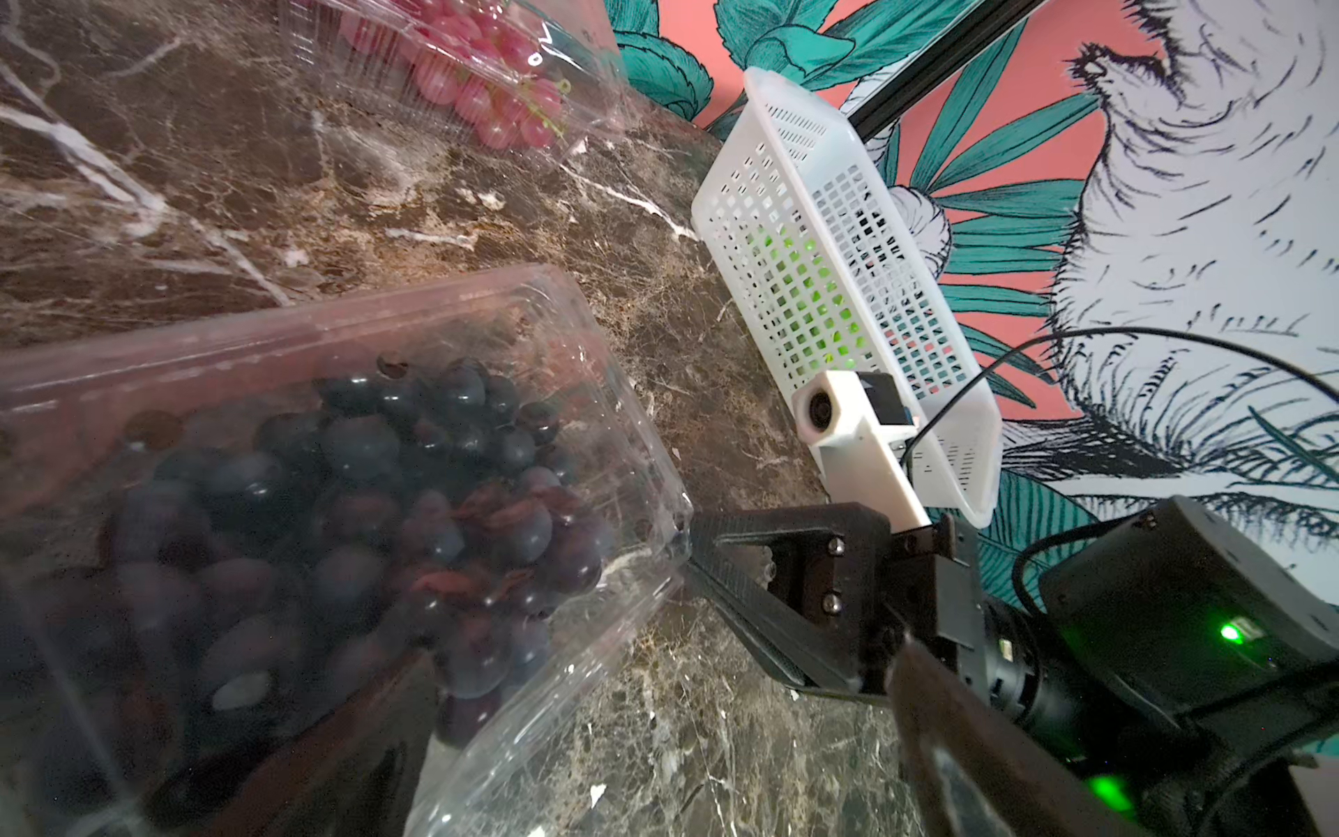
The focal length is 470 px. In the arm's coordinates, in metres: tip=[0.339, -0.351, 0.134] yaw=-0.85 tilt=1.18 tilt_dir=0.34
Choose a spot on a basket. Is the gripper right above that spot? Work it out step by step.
Basket: at (835, 252)
Going straight down, the gripper lands at: (441, 694)
Offset right in the image ≈ 0.156 m
Offset up in the image ≈ 0.235 m
Image right, in the arm's axes = (cos(yaw), sin(yaw)) = (cos(-0.85), sin(-0.85)) = (0.660, -0.751)
Image up, in the arm's axes = (-sin(yaw), cos(yaw)) = (0.751, 0.660)
Move = offset right × image right + offset up × image up = 0.156 × (0.660, -0.751) + 0.235 × (0.751, 0.660) = (0.279, 0.038) m
Goal = tip + move = (0.339, -0.351) + (0.279, 0.038) = (0.618, -0.313) m
Distance to move = √(0.279² + 0.038²) = 0.282 m
Lined up (within 0.02 m)? 0.282 ≥ 0.02, so no
